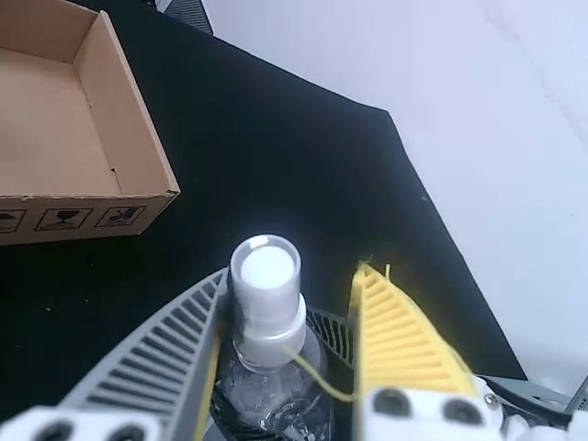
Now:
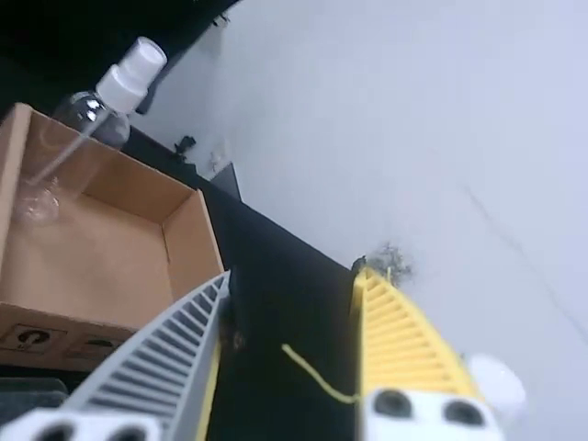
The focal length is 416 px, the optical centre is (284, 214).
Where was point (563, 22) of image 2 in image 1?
out of view
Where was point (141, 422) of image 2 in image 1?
on the gripper
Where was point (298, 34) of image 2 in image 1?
out of view
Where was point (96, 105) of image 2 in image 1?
out of view
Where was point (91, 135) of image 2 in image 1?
out of view
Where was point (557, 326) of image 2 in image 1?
[555, 115]
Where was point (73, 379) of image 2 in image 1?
[3, 254]
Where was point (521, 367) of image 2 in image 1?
[514, 162]
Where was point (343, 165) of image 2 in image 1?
out of view
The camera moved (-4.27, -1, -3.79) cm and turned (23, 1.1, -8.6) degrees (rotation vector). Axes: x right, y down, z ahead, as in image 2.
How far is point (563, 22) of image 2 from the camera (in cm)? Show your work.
Match in image 1: out of view, so can't triangulate
Depth by eye ≈ 79.8 cm
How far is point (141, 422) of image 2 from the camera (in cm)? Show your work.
Match in image 1: it moves with the camera, so can't triangulate
Depth by eye ≈ 7.0 cm
